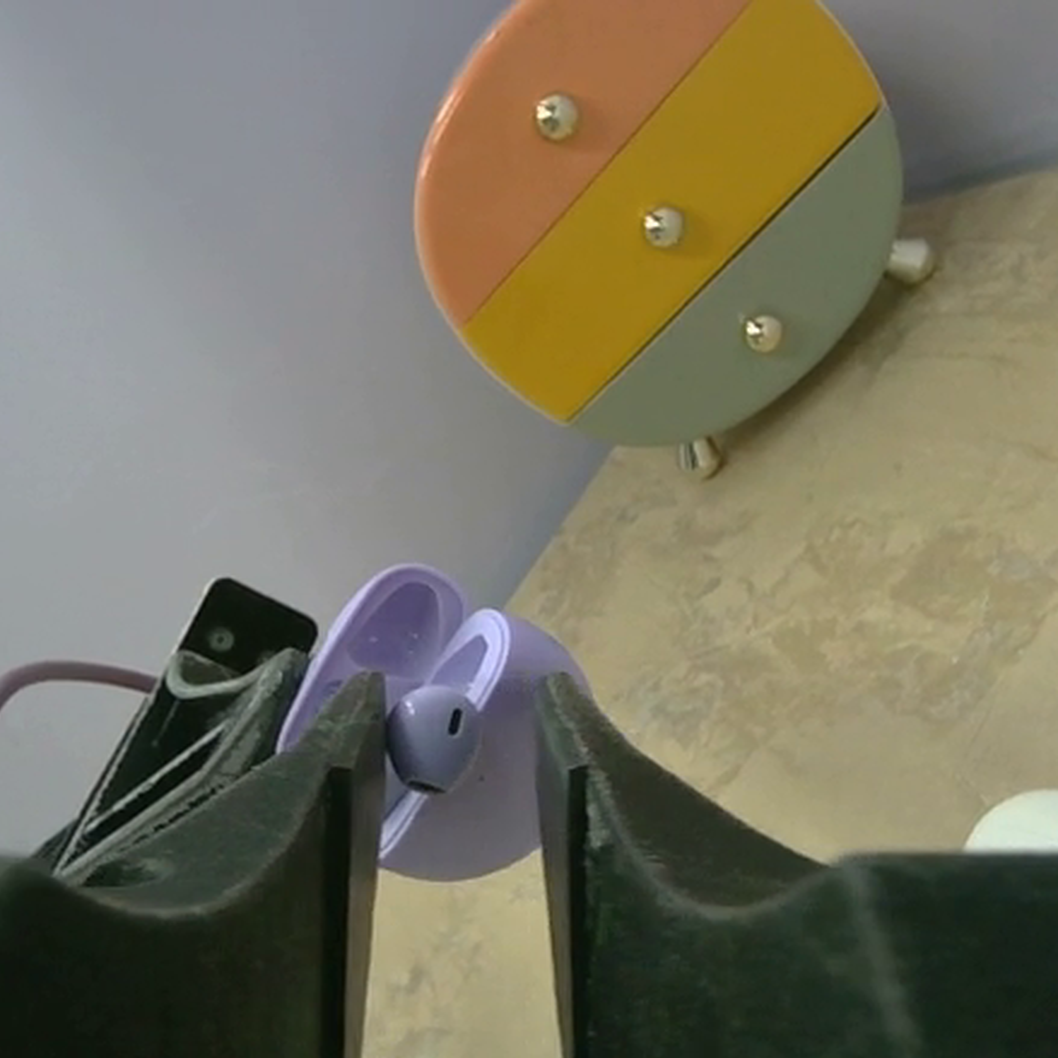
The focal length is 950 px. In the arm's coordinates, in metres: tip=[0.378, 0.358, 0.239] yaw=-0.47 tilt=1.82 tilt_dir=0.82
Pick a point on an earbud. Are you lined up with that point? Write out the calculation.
Earbud: at (435, 724)
Where the gripper would land if lowered straight down: (472, 699)
Gap right in the image ~ -0.003 m
Gap up in the image ~ -0.008 m
Image right, in the arm's axes = (cos(yaw), sin(yaw)) = (cos(-0.47), sin(-0.47)) = (0.892, -0.453)
Image up, in the arm's axes = (-sin(yaw), cos(yaw)) = (0.453, 0.892)
Move = gap right * image right + gap up * image up = -0.003 * (0.892, -0.453) + (-0.008) * (0.453, 0.892) = (-0.006, -0.006) m
Goal = tip + move = (0.378, 0.358) + (-0.006, -0.006) = (0.372, 0.352) m
Distance to move = sqrt((-0.006)**2 + (-0.006)**2) = 0.008 m
Lined up (within 0.02 m)? 0.008 < 0.02, so yes
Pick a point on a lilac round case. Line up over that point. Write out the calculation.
Lilac round case: at (408, 627)
Where the gripper would land if lowered straight down: (472, 699)
Gap right in the image ~ -0.008 m
Gap up in the image ~ 0.023 m
Image right, in the arm's axes = (cos(yaw), sin(yaw)) = (cos(-0.47), sin(-0.47)) = (0.892, -0.453)
Image up, in the arm's axes = (-sin(yaw), cos(yaw)) = (0.453, 0.892)
Move = gap right * image right + gap up * image up = -0.008 * (0.892, -0.453) + 0.023 * (0.453, 0.892) = (0.003, 0.024) m
Goal = tip + move = (0.378, 0.358) + (0.003, 0.024) = (0.381, 0.382) m
Distance to move = sqrt(0.003**2 + 0.024**2) = 0.024 m
Lined up before moving (within 0.02 m)? 0.024 >= 0.02, so no
